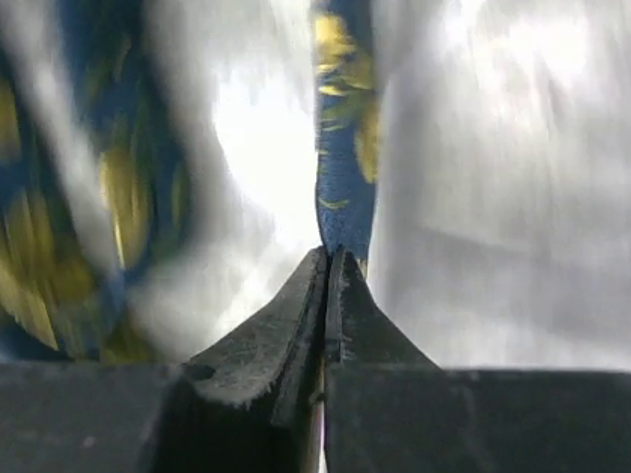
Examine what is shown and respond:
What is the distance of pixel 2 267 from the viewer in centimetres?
20.9

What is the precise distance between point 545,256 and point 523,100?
4.7 centimetres

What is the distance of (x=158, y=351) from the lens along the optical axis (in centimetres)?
22.9

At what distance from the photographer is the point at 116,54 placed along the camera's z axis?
18.6cm

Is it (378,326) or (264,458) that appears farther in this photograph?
(378,326)

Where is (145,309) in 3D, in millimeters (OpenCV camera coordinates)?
(-62, 26, 224)

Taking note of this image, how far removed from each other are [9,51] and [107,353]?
0.364ft

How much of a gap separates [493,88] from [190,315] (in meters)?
0.131

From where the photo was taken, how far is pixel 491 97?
0.530 ft

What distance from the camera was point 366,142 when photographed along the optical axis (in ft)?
0.510

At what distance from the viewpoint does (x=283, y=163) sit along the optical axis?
18.8 cm

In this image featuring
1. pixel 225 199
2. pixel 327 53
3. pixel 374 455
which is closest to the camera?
pixel 374 455

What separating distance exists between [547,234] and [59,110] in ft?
0.544

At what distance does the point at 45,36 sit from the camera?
0.198 meters

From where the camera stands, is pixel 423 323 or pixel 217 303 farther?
pixel 217 303

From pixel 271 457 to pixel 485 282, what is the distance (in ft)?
0.445

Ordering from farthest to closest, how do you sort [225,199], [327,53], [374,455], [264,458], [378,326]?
[225,199]
[327,53]
[378,326]
[264,458]
[374,455]

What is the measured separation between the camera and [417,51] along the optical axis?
0.163 metres

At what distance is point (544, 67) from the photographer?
0.154 metres

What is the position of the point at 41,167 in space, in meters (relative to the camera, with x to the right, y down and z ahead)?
(-0.097, -0.025, 0.214)

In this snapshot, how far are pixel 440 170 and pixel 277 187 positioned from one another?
2.06 inches

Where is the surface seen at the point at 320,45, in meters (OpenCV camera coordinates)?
(0.001, -0.052, 0.157)
